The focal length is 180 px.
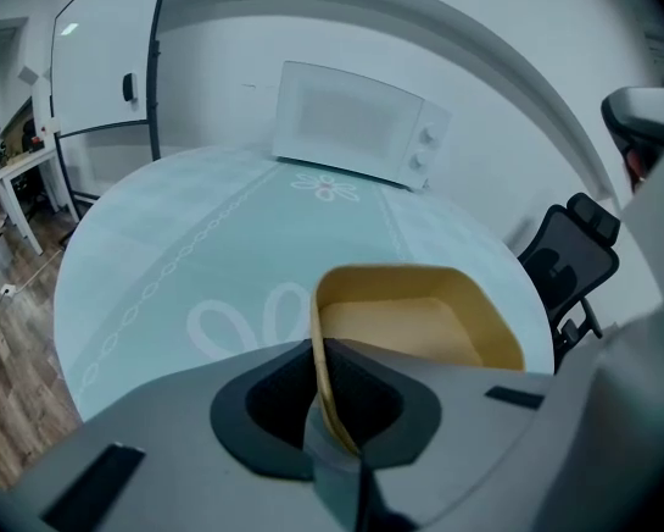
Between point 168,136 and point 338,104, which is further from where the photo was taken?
point 168,136

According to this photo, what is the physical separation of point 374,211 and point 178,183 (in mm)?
364

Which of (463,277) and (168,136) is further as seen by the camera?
(168,136)

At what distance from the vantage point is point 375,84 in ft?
1.02

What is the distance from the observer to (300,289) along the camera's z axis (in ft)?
0.53

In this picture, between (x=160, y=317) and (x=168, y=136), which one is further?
(x=168, y=136)

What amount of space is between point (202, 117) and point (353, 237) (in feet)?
3.34

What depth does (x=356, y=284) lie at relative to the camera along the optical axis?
0.499ft

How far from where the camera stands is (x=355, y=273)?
0.481 ft

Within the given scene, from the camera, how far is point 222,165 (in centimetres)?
34.4

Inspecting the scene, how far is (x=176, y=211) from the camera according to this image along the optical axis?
188mm

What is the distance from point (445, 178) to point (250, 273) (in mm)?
1005

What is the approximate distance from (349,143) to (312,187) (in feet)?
0.62

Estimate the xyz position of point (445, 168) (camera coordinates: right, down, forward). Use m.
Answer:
(0.564, -0.461, 0.761)

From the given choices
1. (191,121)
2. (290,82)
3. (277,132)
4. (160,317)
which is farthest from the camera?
(191,121)

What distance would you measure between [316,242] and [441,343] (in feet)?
0.56

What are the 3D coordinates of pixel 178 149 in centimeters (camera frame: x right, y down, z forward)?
(-84.8, -64.1, 70.1)

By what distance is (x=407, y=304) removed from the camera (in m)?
0.17

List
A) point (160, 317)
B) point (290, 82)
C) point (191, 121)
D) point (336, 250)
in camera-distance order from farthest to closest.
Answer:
point (191, 121) > point (290, 82) > point (336, 250) > point (160, 317)

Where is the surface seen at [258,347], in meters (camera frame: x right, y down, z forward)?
(-0.049, 0.057, 0.116)

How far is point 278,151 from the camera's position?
41.3 centimetres

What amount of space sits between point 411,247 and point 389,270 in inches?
5.53

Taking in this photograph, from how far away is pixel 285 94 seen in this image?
31.6 cm
